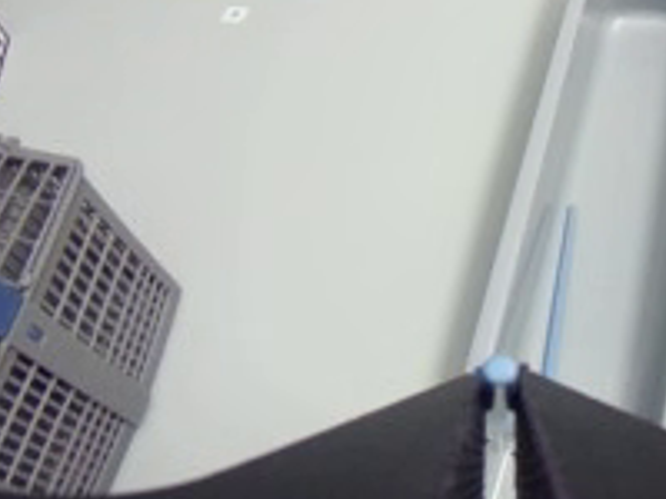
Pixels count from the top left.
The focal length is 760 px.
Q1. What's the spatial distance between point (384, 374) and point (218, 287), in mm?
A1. The vector from point (384, 374) to point (218, 287) has a length of 107 millimeters.

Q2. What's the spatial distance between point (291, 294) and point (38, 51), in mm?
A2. The vector from point (291, 294) to point (38, 51) has a length of 331 millimeters.

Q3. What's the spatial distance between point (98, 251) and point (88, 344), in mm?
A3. The vector from point (98, 251) to point (88, 344) has a length of 42 millimeters.

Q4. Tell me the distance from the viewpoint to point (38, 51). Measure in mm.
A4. From where the picture was taken, point (38, 51) is about 567 millimeters away.

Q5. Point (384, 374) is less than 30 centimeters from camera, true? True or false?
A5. False.

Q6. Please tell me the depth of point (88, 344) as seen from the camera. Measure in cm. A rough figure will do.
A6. In camera coordinates, point (88, 344) has a depth of 33 centimeters.

